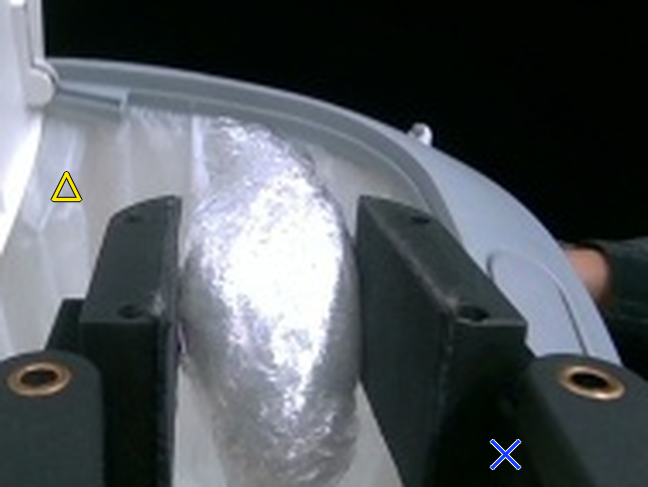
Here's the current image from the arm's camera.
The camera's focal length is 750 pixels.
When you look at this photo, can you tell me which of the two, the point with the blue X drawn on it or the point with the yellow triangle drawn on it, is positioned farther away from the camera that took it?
point with the yellow triangle drawn on it
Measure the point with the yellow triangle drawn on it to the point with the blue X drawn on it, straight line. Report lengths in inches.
7.6
